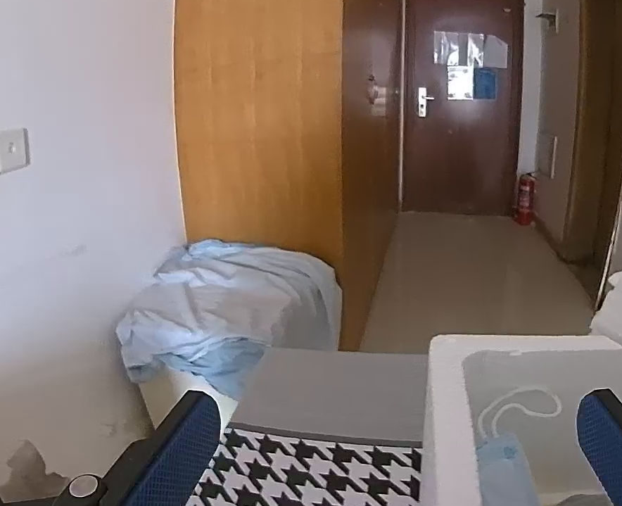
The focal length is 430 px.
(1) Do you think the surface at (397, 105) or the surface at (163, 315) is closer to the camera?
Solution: surface at (163, 315)
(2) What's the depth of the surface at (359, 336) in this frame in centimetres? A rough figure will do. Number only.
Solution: 182
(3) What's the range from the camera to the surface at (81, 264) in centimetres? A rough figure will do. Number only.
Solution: 102
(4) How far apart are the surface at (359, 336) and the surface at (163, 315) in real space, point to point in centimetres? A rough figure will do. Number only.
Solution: 94
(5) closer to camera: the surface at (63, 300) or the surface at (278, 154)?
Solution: surface at (63, 300)
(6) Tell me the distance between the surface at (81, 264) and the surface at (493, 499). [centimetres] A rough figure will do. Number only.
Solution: 109
